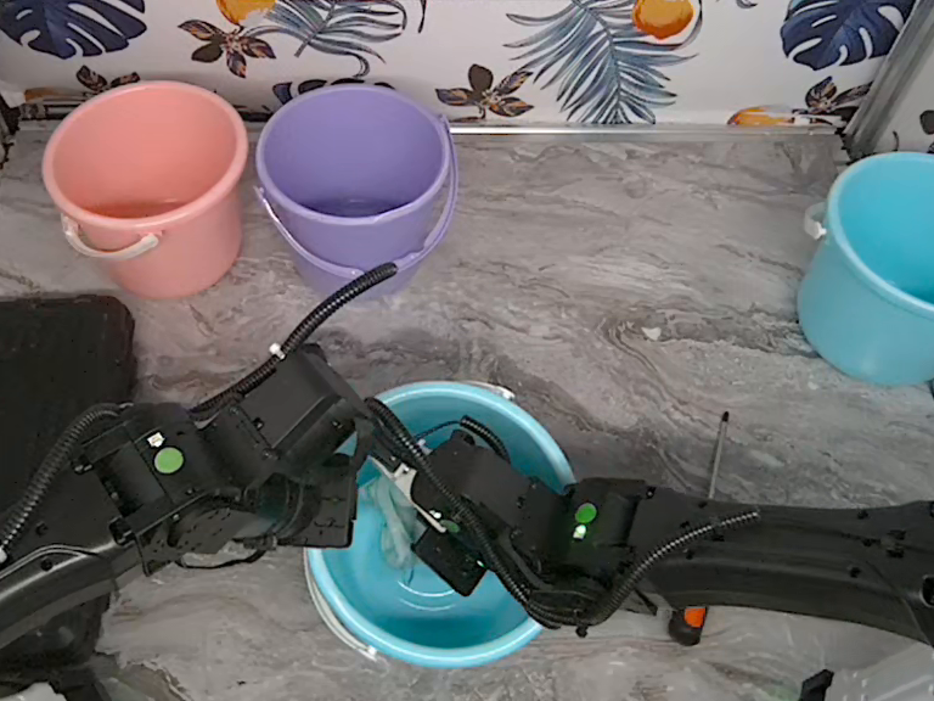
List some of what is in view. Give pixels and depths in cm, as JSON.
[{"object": "pink plastic bucket", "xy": [153, 158], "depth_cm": 108.2}, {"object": "purple plastic bucket", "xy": [381, 164], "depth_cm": 110.0}]
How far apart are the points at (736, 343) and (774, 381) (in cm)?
5.7
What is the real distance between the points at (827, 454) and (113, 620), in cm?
73.4
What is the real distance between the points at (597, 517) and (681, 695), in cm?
32.4
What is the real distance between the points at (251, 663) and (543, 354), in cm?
44.6
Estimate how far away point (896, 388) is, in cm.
99.7
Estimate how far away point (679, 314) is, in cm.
106.0
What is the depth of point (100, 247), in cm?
97.5
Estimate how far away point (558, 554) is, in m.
0.61
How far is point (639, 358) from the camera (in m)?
1.02
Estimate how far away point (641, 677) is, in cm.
81.4
